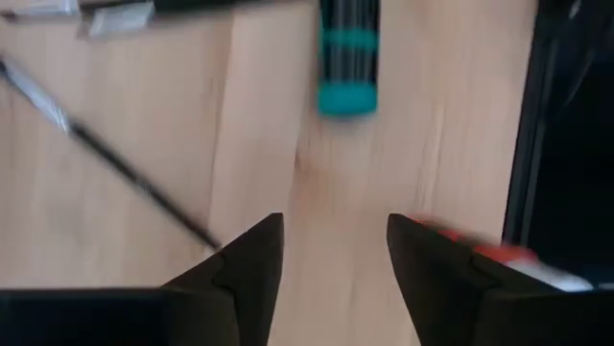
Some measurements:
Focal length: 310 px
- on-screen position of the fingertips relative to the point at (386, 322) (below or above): Above.
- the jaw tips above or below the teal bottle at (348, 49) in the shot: Below.
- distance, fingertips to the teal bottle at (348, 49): 9.8 cm.
